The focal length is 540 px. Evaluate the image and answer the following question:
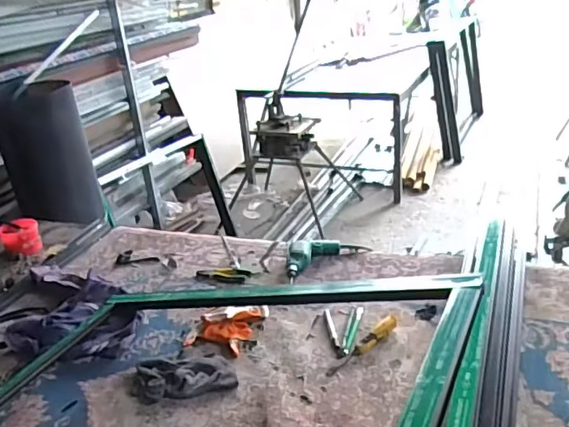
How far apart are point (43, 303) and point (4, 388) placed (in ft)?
1.33

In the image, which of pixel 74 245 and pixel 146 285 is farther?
pixel 74 245

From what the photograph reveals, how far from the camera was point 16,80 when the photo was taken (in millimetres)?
2452

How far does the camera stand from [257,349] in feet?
4.07

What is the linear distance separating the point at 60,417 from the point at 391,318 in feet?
2.43

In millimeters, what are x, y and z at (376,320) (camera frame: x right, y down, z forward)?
(218, 254, 1273)

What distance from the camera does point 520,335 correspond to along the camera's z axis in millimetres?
1184

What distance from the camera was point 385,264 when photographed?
1546 millimetres

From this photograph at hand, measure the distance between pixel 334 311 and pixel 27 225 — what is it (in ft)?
3.94

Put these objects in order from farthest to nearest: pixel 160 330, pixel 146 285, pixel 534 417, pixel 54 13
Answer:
pixel 54 13, pixel 146 285, pixel 160 330, pixel 534 417

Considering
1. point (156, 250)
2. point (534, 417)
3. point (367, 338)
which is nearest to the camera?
point (534, 417)

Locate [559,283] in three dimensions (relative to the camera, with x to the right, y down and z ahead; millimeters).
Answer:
(704, 179, 1368)

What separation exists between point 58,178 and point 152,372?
1.36m

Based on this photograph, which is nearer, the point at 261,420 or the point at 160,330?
the point at 261,420

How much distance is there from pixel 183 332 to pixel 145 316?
0.434ft

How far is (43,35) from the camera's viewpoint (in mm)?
2544

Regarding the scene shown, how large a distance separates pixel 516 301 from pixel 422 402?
73.0cm

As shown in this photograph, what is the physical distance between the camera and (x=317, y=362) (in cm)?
117.8

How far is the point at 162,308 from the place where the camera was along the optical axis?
1.44 meters

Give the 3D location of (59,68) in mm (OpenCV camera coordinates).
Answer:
(-1090, -703, 2639)

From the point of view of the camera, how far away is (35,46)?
2.54 metres

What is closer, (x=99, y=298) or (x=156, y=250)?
(x=99, y=298)

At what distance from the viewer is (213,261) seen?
5.508 feet
